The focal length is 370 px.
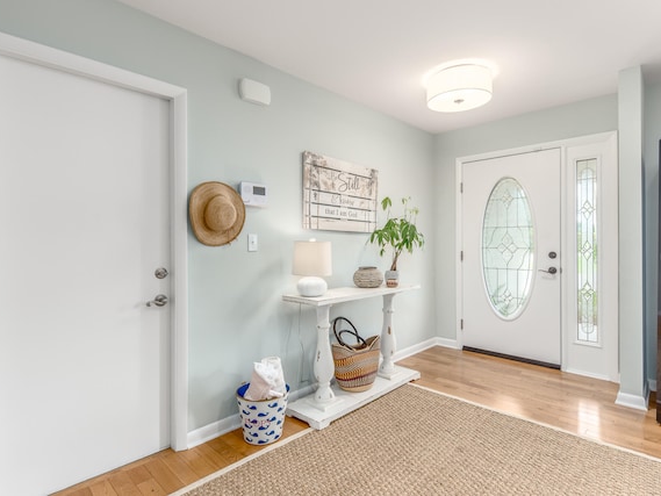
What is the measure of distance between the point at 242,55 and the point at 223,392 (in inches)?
84.2

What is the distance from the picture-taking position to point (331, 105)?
301cm

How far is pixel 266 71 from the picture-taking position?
2519mm

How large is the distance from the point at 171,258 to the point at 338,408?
145cm

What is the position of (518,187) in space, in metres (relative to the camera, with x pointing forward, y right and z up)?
(3.71, 1.84, 0.59)

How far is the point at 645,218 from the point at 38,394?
419 centimetres

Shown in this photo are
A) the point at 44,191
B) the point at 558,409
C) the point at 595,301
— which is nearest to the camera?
the point at 44,191

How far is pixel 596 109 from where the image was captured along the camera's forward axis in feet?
10.6

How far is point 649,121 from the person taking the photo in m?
3.01

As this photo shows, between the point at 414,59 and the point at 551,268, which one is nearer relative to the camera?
the point at 414,59

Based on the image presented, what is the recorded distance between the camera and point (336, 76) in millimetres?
2732

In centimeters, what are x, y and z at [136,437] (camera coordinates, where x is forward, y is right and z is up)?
(197, -105, -103)

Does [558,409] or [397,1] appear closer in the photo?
[397,1]

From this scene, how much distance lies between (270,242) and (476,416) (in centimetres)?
181

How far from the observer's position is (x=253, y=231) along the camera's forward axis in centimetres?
243

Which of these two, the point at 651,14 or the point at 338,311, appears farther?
the point at 338,311

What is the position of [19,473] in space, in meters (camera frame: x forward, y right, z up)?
(1.60, -1.39, -1.00)

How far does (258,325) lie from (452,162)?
2.87m

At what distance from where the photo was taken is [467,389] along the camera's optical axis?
297cm

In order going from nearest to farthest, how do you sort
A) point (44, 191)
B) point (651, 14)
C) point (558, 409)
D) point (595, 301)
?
point (44, 191), point (651, 14), point (558, 409), point (595, 301)

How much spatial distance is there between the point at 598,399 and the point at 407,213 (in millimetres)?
2159

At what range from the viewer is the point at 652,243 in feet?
10.0

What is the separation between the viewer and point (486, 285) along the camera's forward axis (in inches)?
154
